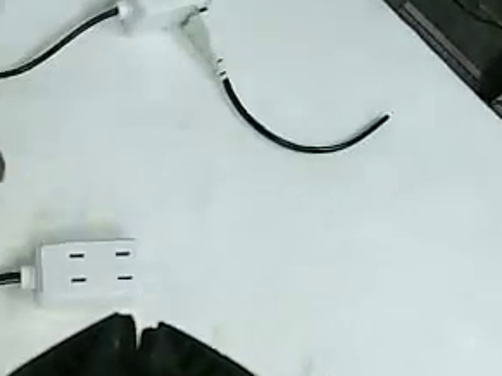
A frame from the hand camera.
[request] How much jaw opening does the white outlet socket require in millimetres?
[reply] 32 mm
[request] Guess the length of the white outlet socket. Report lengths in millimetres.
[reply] 57 mm
